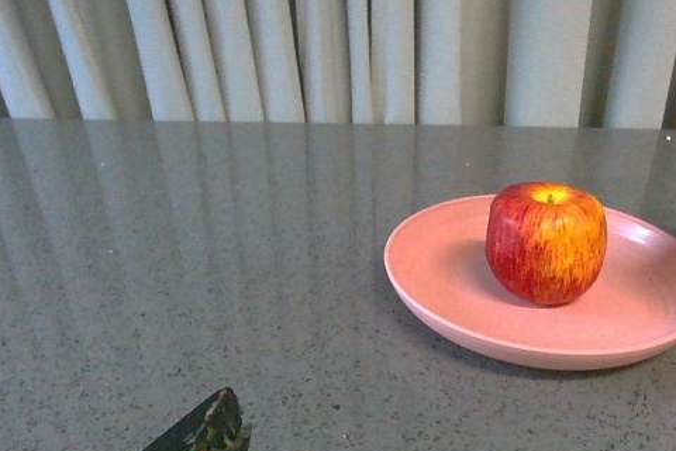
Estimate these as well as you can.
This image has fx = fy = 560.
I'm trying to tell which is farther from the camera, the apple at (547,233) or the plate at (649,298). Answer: the plate
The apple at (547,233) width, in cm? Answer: around 6.5 cm
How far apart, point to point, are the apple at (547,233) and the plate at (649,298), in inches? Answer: around 3.7 in
